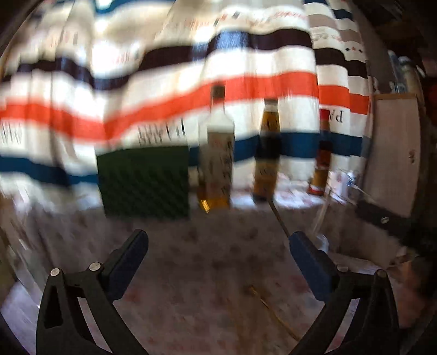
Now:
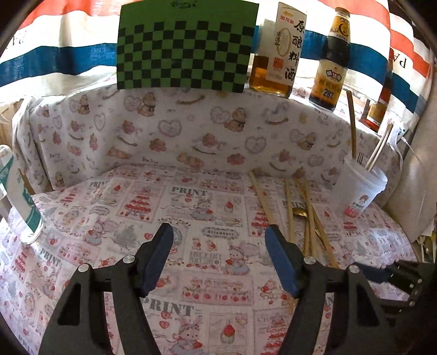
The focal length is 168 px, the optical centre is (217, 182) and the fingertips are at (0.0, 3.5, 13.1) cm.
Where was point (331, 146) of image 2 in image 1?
[273, 231]
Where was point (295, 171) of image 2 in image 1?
[248, 257]
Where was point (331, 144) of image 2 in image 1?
[273, 229]
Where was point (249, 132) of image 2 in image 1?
[202, 240]
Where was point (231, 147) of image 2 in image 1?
[191, 252]
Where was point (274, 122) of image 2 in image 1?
[219, 230]
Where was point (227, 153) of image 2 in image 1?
[189, 256]
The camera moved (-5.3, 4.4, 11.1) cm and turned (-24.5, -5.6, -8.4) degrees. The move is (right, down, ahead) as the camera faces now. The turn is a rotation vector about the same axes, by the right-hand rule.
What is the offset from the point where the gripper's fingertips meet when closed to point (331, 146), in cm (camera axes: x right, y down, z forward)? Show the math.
Match in image 1: (273, 231)
Lens distortion: too large to triangulate
Depth by eye ≈ 25.8 cm
Right of the camera ≈ 21.3 cm
Down from the camera ≈ -6.8 cm
From the fingertips = (right, down, depth) − fingertips = (21.3, -6.8, 25.8) − (0.0, 3.5, 13.1) = (21.3, -10.3, 12.7) cm
Would closing now pinch that exact spot? no
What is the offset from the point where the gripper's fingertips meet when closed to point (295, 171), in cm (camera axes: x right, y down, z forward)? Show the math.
Match in image 1: (248, 257)
Lens distortion: too large to triangulate
Depth by eye ≈ 29.7 cm
Right of the camera ≈ 14.9 cm
Down from the camera ≈ -2.1 cm
From the fingertips = (right, down, depth) − fingertips = (14.9, -2.1, 29.7) − (0.0, 3.5, 13.1) = (14.9, -5.6, 16.6) cm
Would closing now pinch that exact spot? no
